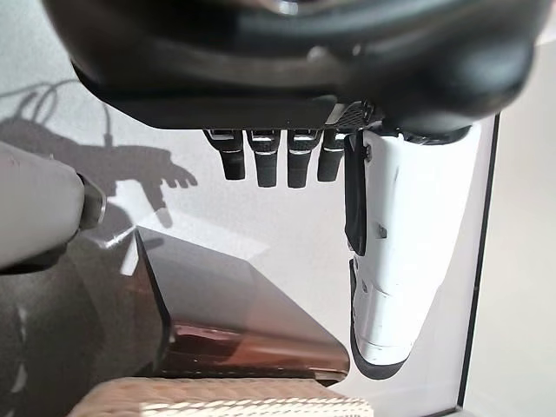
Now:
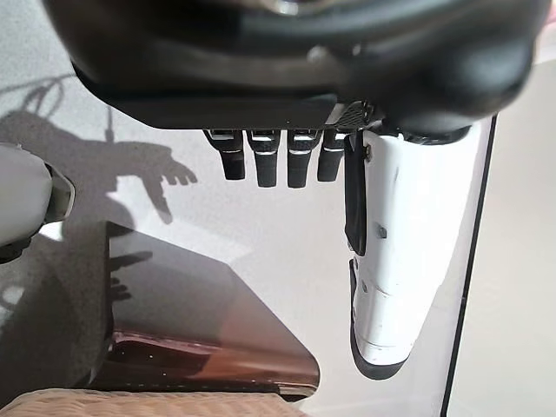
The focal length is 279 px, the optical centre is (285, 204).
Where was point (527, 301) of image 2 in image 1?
[539, 287]
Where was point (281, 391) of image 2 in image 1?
[317, 376]
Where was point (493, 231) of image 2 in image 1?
[502, 220]
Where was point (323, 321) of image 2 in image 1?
[340, 314]
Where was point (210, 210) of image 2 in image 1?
[229, 211]
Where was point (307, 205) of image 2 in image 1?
[320, 202]
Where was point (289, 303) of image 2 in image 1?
[307, 298]
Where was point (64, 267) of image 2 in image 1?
[97, 270]
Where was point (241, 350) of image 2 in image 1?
[279, 339]
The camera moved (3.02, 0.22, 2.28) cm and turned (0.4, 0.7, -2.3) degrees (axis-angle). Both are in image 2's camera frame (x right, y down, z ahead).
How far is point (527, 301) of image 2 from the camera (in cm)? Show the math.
In image 1: (539, 287)
Lens distortion: small
With the camera's turn undone = (539, 287) rotated by (-0.4, -0.7, 2.3) degrees = (530, 298)
Parallax in x = 530 − 527 = 3 px, too small to triangulate
Depth by eye ≈ 102.2 cm
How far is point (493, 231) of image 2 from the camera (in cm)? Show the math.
In image 1: (502, 220)
Lens distortion: small
With the camera's turn undone = (502, 220) rotated by (-0.4, -0.7, 2.3) degrees = (496, 230)
Parallax in x = 496 − 493 = 3 px, too small to triangulate
Depth by eye ≈ 116.8 cm
